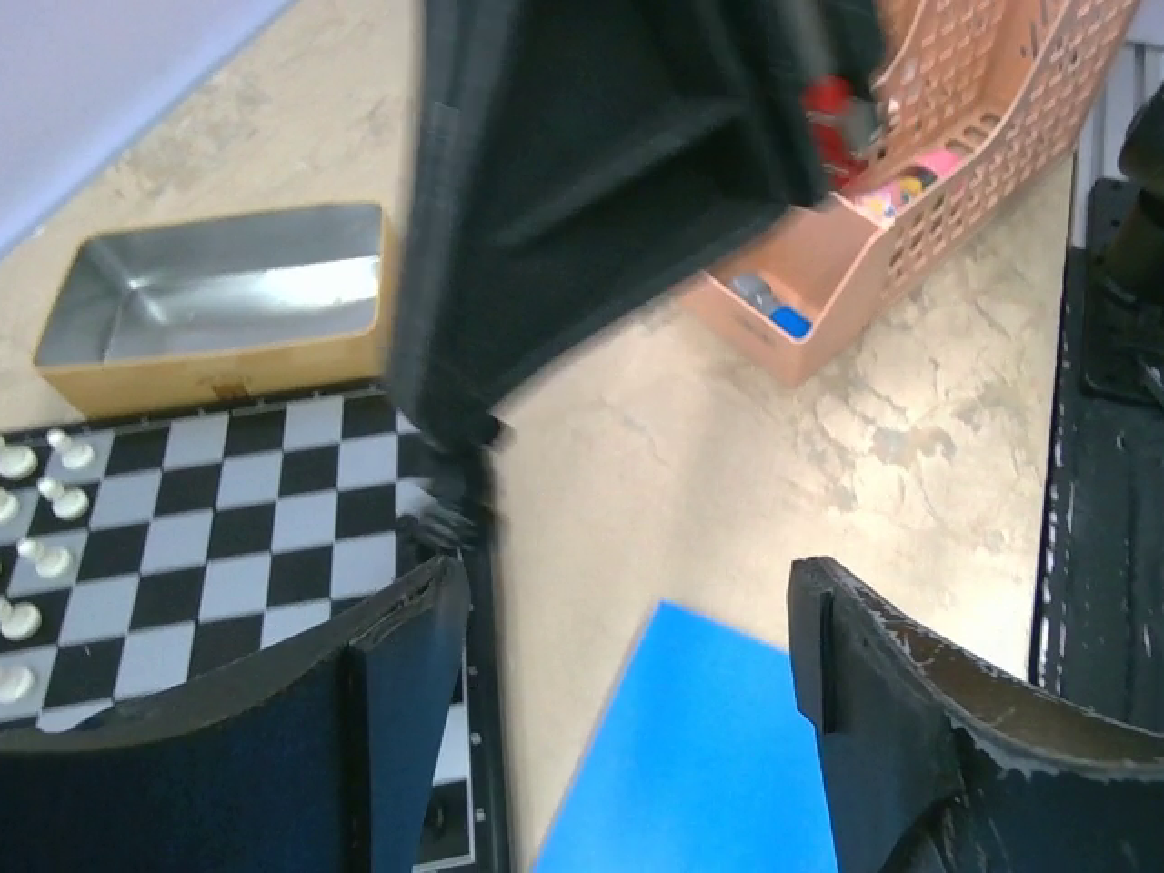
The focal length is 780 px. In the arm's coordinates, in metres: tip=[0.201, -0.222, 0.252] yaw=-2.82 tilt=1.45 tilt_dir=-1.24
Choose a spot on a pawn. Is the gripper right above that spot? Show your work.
Pawn: at (11, 455)
Going straight down, the gripper lands at: (684, 811)
Gap right in the image ≈ -0.365 m
Gap up in the image ≈ 0.173 m
Image right, in the arm's axes = (cos(yaw), sin(yaw)) = (cos(-2.82), sin(-2.82)) = (-0.949, -0.316)
Image up, in the arm's axes = (-sin(yaw), cos(yaw)) = (0.316, -0.949)
Move = gap right × image right + gap up × image up = -0.365 × (-0.949, -0.316) + 0.173 × (0.316, -0.949) = (0.401, -0.049) m
New position = tip + move = (0.201, -0.222) + (0.401, -0.049) = (0.602, -0.271) m
Length of the move = √(0.401² + (-0.049)²) = 0.404 m
Lined up (within 0.02 m)? 0.404 ≥ 0.02, so no
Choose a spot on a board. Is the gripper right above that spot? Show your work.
Board: at (231, 544)
Going straight down, the gripper lands at: (684, 811)
Gap right in the image ≈ -0.231 m
Gap up in the image ≈ 0.123 m
Image right, in the arm's axes = (cos(yaw), sin(yaw)) = (cos(-2.82), sin(-2.82)) = (-0.949, -0.316)
Image up, in the arm's axes = (-sin(yaw), cos(yaw)) = (0.316, -0.949)
Move = gap right × image right + gap up × image up = -0.231 × (-0.949, -0.316) + 0.123 × (0.316, -0.949) = (0.258, -0.044) m
New position = tip + move = (0.201, -0.222) + (0.258, -0.044) = (0.459, -0.266) m
Length of the move = √(0.258² + (-0.044)²) = 0.262 m
Lined up (within 0.02 m)? 0.262 ≥ 0.02, so no
